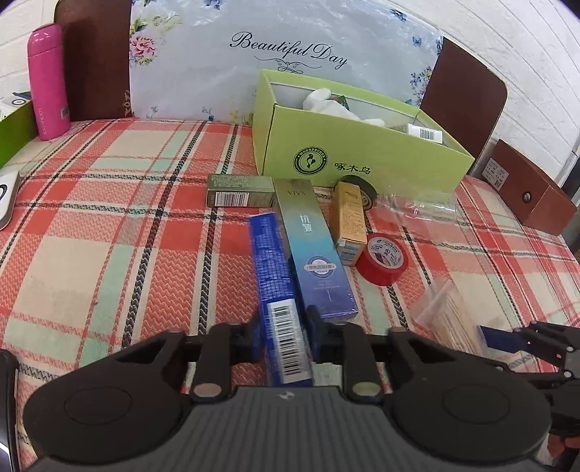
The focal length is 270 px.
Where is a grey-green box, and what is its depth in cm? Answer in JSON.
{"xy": [239, 191], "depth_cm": 23.3}
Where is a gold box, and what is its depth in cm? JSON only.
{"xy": [350, 222], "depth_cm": 22.3}
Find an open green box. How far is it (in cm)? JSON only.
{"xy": [363, 145], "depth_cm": 25.9}
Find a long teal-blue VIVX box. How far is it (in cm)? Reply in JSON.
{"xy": [315, 251], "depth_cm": 20.5}
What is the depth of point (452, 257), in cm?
27.6
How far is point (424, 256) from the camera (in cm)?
26.2
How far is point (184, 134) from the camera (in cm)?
32.5
